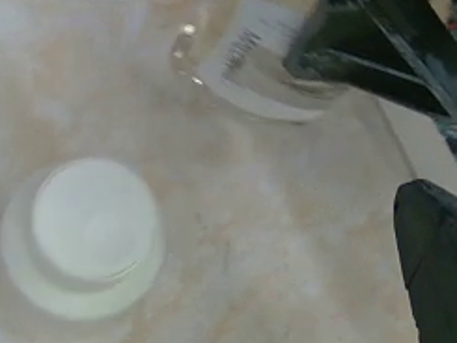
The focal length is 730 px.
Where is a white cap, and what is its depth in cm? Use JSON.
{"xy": [81, 235], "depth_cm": 26.5}
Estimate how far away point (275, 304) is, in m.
0.433
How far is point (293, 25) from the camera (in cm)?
27.4
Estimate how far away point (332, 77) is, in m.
0.281
